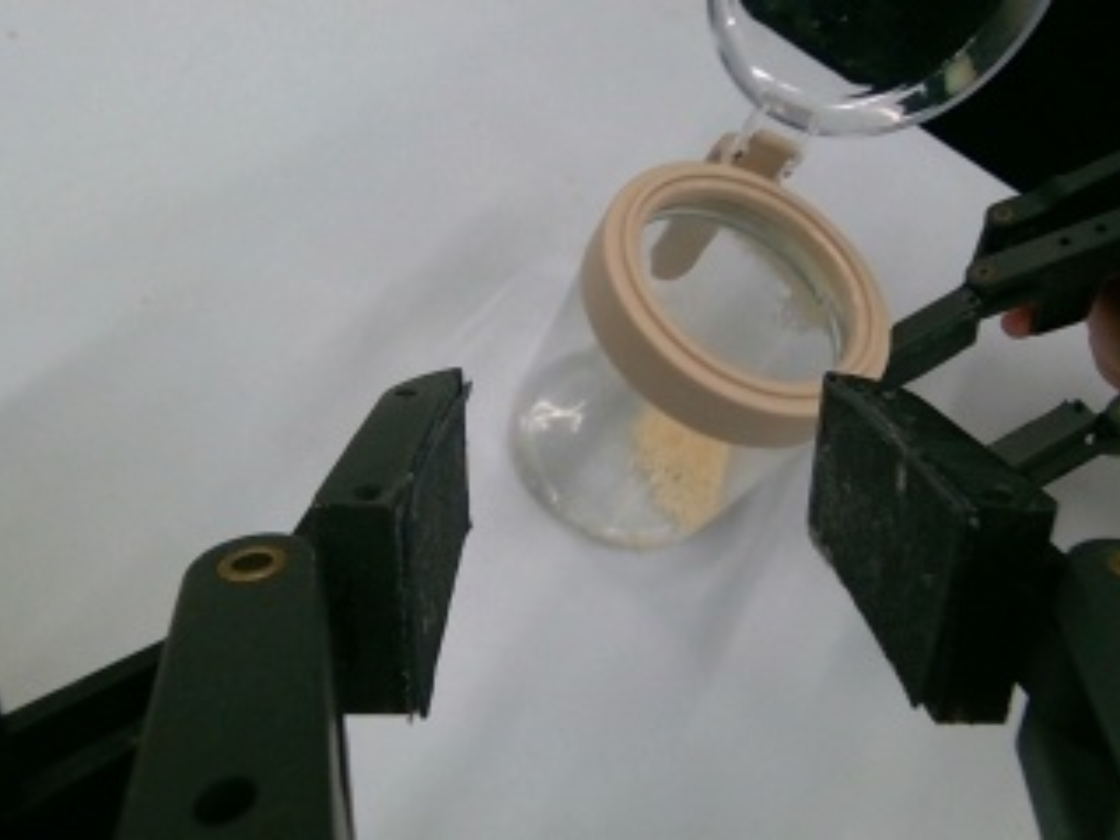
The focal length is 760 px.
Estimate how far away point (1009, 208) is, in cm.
24.0
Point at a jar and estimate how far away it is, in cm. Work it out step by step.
Pixel: (722, 306)
Edges: (516, 466), (834, 230)
Size in pixels = √((834 − 516)² + (466 − 230)²) = 396 px
True size ≈ 12.0 cm
Depth = focal length × true size ÷ size in pixels = 760 × 12.0 ÷ 396 = 23.0 cm
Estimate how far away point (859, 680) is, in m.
0.25
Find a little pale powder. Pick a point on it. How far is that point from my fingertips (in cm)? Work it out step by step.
Where the fingertips would meet: pixel (635, 433), depth ≈ 11.2 cm
Little pale powder: pixel (684, 456), depth ≈ 19.4 cm
Ahead = object depth − fingertip depth = 19.4 − 11.2 = 8.2 cm
Right of the fingertips ≈ 2.0 cm
Down from the fingertips ≈ 0.7 cm
Total distance = √(ahead² + right² + down²) = √(8.2² + 2.0² + 0.7²) = 8.5 cm
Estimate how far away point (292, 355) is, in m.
0.24
